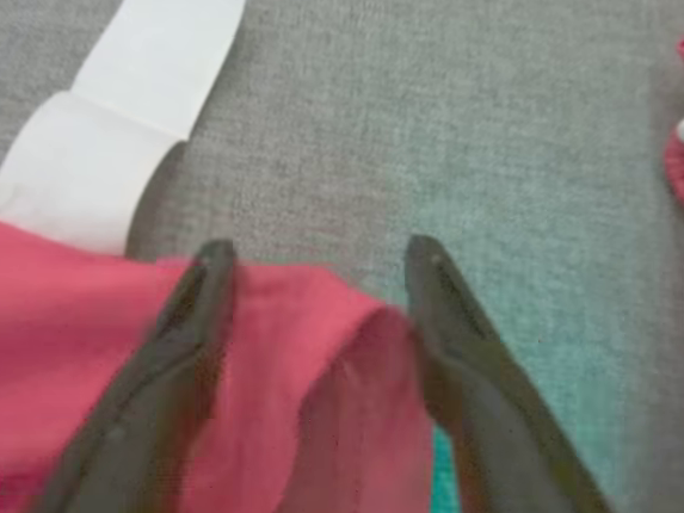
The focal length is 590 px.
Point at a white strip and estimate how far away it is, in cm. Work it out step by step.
Position in the image: (99, 135)
Edge pixels: (76, 75), (187, 139)
Size in the image = sqrt((187 - 76)^2 + (139 - 75)^2) = 128 px
True size: about 2.5 cm
Distance from the camera = focal length * true size / size in the image = 590 * 2.5 / 128 = 11.5 cm
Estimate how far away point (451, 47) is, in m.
0.13
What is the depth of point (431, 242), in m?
0.10
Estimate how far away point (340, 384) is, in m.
0.10
